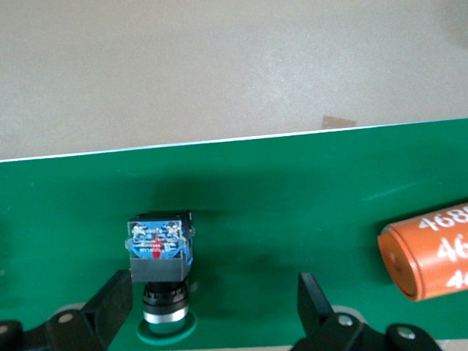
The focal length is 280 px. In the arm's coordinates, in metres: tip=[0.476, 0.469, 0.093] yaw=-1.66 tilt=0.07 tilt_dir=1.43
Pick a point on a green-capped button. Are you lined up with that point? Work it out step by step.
Green-capped button: pixel (161, 271)
Where the gripper would land: (223, 258)
Gap right in the picture ≈ -0.033 m
Gap up in the picture ≈ 0.002 m
Picture right, in the arm's axes = (cos(yaw), sin(yaw)) = (cos(-1.66), sin(-1.66)) = (-0.089, -0.996)
Picture up, in the arm's axes = (-sin(yaw), cos(yaw)) = (0.996, -0.089)
Move = gap right * picture right + gap up * picture up = -0.033 * (-0.089, -0.996) + 0.002 * (0.996, -0.089) = (0.005, 0.033) m
Goal = tip + move = (0.476, 0.469) + (0.005, 0.033) = (0.481, 0.502) m
Length of the move = sqrt(0.005^2 + 0.033^2) = 0.033 m
Lined up (within 0.02 m)? 0.033 >= 0.02, so no
